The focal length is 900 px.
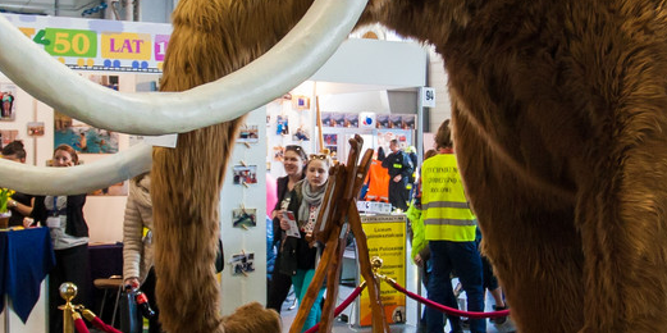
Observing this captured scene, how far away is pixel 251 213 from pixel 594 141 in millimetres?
5120

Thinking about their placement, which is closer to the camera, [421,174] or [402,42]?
[421,174]

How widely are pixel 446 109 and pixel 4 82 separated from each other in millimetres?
9729

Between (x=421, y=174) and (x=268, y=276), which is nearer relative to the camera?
(x=421, y=174)

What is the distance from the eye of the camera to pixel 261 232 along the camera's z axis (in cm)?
771

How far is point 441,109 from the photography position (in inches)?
658

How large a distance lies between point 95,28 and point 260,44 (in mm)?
6193

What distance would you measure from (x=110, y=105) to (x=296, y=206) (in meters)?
4.81

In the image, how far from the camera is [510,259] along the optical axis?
3.36 metres

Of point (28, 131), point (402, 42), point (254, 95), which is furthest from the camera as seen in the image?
point (402, 42)

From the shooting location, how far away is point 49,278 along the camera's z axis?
669 cm

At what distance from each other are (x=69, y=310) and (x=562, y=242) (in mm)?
2048

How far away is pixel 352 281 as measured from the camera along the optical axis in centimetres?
961

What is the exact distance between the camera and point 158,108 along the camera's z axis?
5.51 feet

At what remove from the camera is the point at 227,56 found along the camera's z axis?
6.42 ft

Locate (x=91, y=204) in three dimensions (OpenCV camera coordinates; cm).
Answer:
(-212, 33, 783)

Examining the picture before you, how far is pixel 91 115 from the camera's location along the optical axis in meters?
1.60

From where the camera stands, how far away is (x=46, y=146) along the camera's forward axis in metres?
8.36

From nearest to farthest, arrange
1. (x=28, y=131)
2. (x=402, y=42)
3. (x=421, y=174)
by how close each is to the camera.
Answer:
1. (x=421, y=174)
2. (x=28, y=131)
3. (x=402, y=42)

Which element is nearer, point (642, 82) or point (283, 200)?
point (642, 82)

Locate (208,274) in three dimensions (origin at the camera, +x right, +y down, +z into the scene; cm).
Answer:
(-27, 23, 192)

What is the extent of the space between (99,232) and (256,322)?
6153 mm

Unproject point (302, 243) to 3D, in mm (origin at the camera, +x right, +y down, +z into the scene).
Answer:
(-207, 511, 5998)
